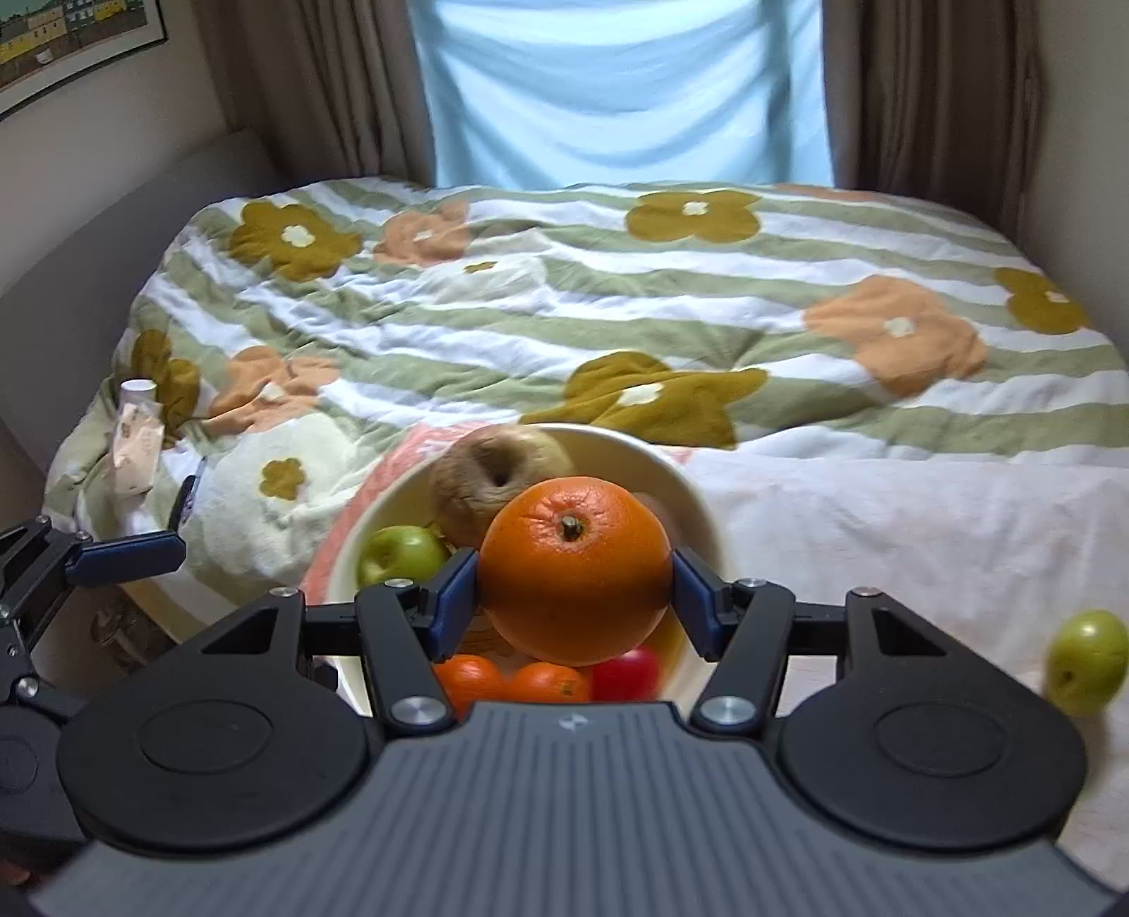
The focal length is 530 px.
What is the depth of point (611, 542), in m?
0.12
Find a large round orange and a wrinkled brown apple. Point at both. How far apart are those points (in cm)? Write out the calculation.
Large round orange: pixel (574, 561), depth ≈ 11.7 cm
Wrinkled brown apple: pixel (495, 463), depth ≈ 24.7 cm
Gap across the image ≈ 3.9 cm
Depth gap = 24.7 − 11.7 = 13.0 cm
Straight-line distance = √(gap across the image² + depth gap²) = √(3.9² + 13.0²) = 13.6 cm
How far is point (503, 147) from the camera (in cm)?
136.5
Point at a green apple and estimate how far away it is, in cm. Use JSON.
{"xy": [397, 552], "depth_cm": 22.9}
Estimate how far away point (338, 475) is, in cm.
63.0
